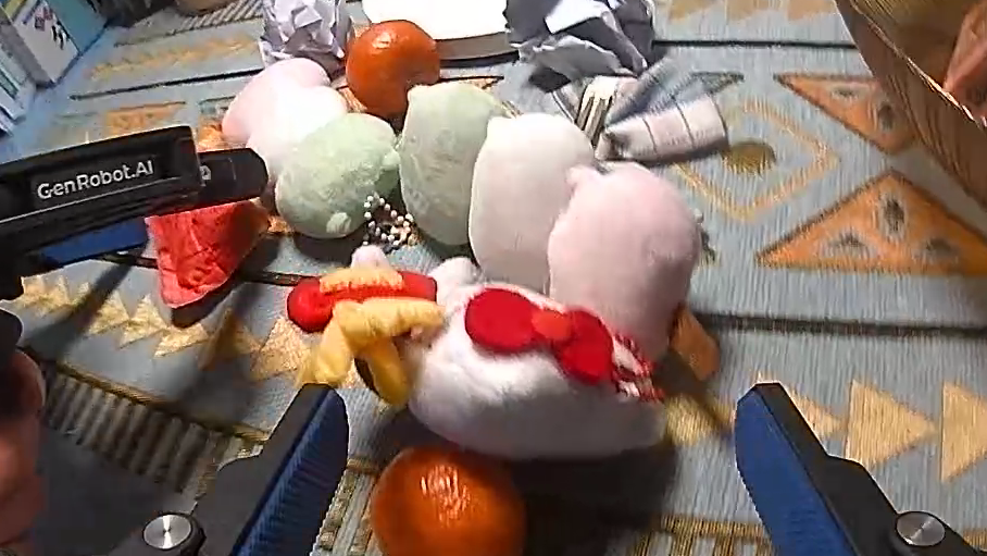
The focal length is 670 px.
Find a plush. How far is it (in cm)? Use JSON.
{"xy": [447, 123], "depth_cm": 20.4}
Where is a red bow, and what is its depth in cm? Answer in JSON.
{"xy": [501, 320], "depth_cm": 13.0}
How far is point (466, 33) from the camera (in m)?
0.285
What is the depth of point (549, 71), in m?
0.281
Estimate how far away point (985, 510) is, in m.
0.130
